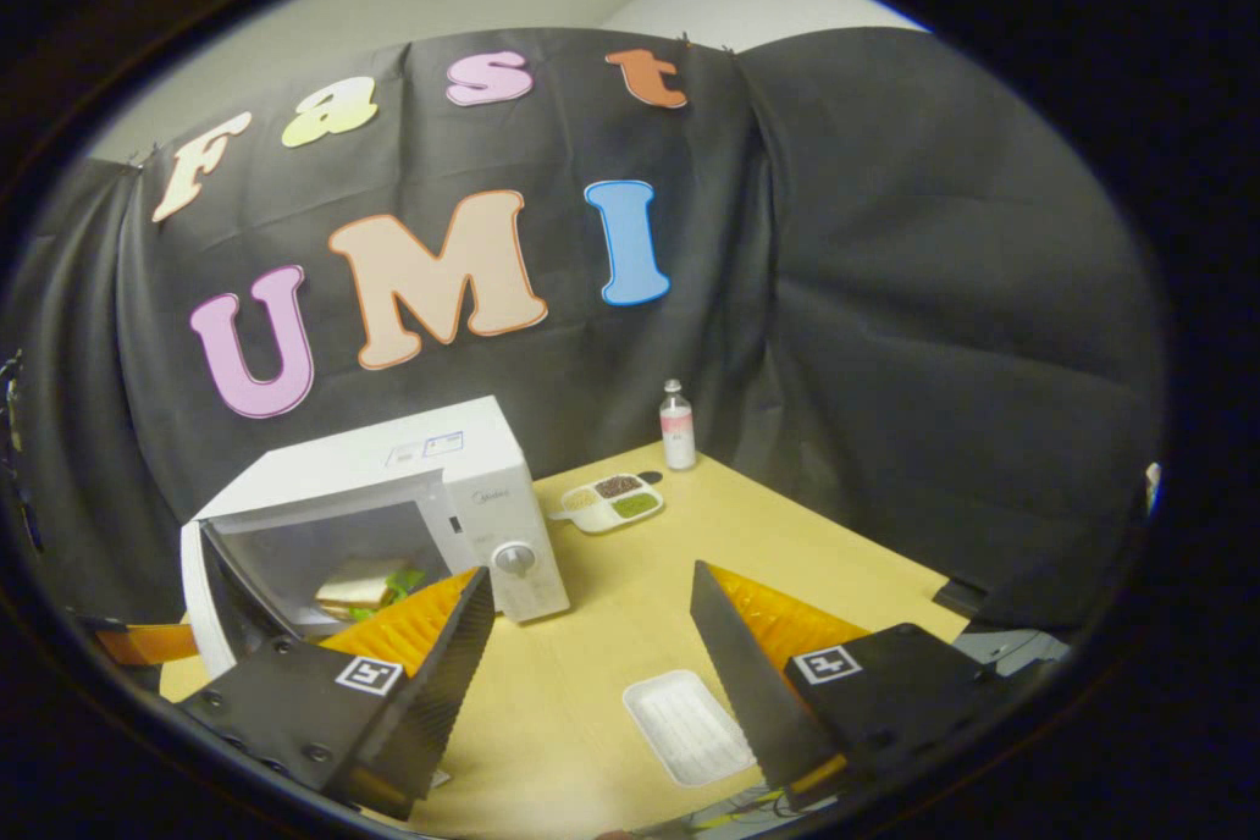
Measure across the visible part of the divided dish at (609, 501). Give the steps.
Physical span: about 17.6 cm
Opposite edges: (560, 519), (652, 489)
Apparent span = sqrt((652 - 560)^2 + (519 - 489)^2) = 97 px
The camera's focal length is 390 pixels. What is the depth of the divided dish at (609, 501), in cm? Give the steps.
Depth = focal length * physical span / apparent span = 390 * 17.6 / 97 = 70.8 cm
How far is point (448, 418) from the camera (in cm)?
53.1
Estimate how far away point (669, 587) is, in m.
0.45
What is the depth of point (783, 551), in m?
0.46
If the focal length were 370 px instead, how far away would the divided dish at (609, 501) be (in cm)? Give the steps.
Depth = focal length * physical span / apparent span = 370 * 17.6 / 97 = 67.1 cm
